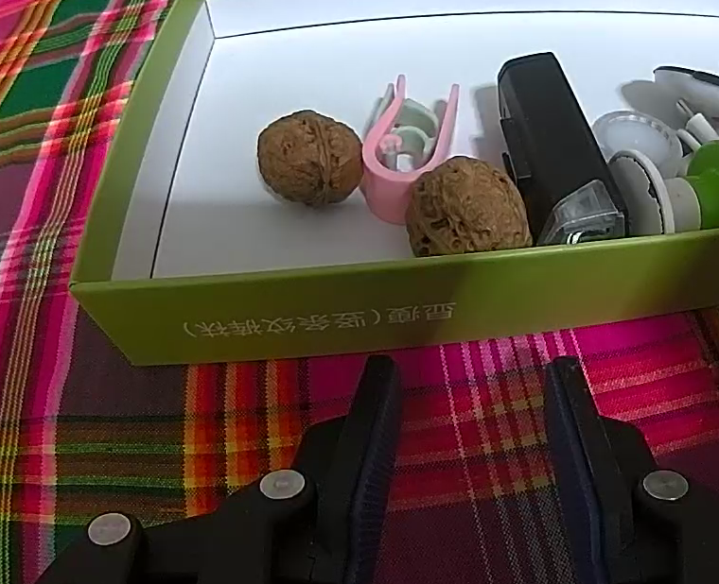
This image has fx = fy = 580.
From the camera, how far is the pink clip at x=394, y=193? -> Approx. 146 millimeters.
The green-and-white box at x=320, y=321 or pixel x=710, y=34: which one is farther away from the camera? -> Pixel x=710, y=34.
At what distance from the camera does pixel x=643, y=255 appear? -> Approx. 108 millimeters.
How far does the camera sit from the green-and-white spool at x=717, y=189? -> Approx. 120 millimeters.
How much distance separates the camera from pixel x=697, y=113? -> Approx. 147 millimeters.
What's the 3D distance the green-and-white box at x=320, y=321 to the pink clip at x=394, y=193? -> Approx. 42 millimeters.
